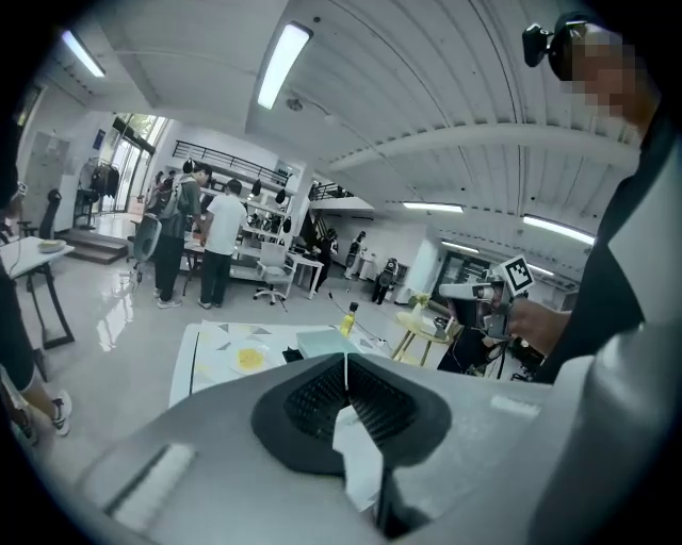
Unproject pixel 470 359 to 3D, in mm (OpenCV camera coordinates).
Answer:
(1088, 718, 1069)

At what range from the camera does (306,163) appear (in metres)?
2.876

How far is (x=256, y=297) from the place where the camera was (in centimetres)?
233.3

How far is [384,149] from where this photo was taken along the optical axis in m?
1.964

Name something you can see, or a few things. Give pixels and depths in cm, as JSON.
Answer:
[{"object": "pan", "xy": [323, 341], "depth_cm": 47.9}]

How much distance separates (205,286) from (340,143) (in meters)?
2.922

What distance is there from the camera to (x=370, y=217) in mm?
5579

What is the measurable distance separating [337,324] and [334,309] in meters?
0.548

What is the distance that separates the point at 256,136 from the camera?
2271 mm

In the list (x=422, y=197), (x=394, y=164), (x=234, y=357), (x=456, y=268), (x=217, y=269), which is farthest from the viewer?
(x=456, y=268)

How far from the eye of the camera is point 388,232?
5183 millimetres

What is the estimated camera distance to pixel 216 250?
1.474 meters

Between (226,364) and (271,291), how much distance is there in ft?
7.471

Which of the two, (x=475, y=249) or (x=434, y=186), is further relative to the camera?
(x=475, y=249)

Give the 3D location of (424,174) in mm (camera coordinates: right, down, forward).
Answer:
(1395, -1721, 2309)

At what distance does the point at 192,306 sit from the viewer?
1.520 meters

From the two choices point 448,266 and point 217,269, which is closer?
point 217,269

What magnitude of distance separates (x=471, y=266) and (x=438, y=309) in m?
1.862
